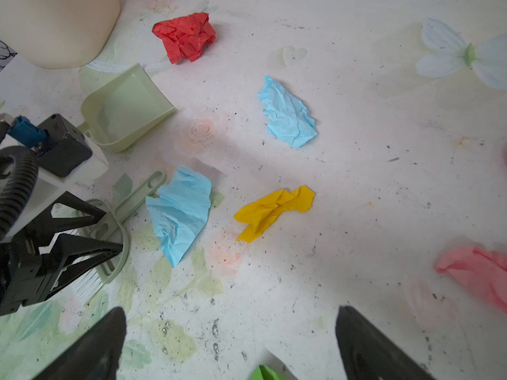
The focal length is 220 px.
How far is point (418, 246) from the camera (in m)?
0.195
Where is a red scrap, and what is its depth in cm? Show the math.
Position in the image: (183, 33)
Edges: (163, 44), (215, 32)
Size in pixels = √((215 − 163)² + (44 − 32)²) = 53 px
Physical size ≈ 7.7 cm
Distance from the camera = focal length × physical size / size in pixels = 220 × 7.7 / 53 = 32.0 cm
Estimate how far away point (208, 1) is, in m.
0.393
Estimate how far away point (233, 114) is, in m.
0.293
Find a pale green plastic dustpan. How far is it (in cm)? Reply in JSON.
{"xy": [128, 106], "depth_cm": 34.9}
